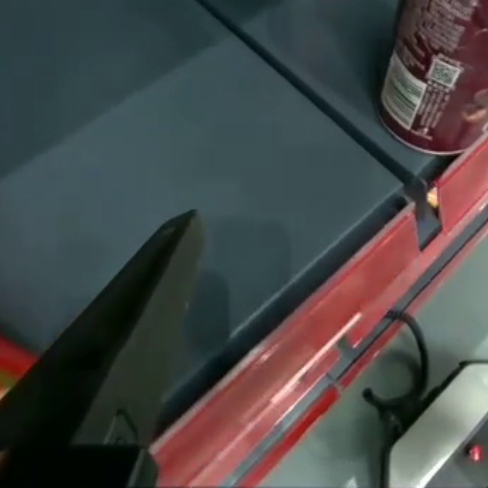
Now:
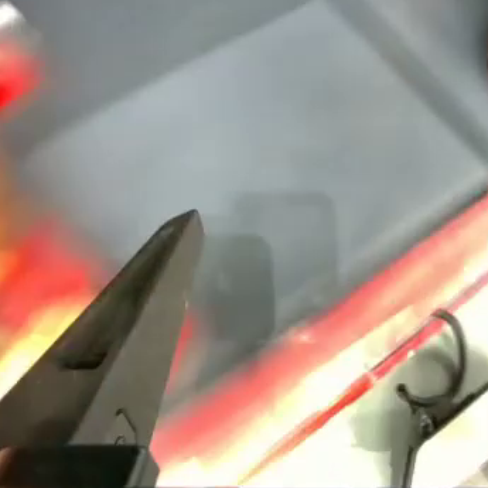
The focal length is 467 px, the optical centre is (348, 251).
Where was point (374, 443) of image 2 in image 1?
[348, 452]
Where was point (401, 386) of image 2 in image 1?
[366, 392]
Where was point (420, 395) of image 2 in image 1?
[387, 397]
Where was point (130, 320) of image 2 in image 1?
on the gripper
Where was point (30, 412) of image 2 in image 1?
on the gripper
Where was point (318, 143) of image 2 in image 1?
[230, 199]
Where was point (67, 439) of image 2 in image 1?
on the gripper
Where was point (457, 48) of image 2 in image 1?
[354, 90]
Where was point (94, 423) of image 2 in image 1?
on the gripper
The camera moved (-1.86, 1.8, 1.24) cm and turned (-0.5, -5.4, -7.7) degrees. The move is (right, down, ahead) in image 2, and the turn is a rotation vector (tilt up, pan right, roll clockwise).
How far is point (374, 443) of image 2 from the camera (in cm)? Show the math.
Same point in image 1: (348, 452)
Lens distortion: small
With the camera's turn undone = (348, 452) rotated by (0.5, 5.4, 7.7) degrees = (365, 449)
Parallax in x = 365 − 374 = -9 px, too small to triangulate
Depth ≈ 102.9 cm
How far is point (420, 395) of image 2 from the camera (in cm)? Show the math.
Same point in image 1: (387, 397)
Lens distortion: small
With the camera's turn undone = (387, 397) rotated by (0.5, 5.4, 7.7) degrees = (412, 401)
Parallax in x = 412 − 420 = -8 px, too small to triangulate
Depth ≈ 107.6 cm
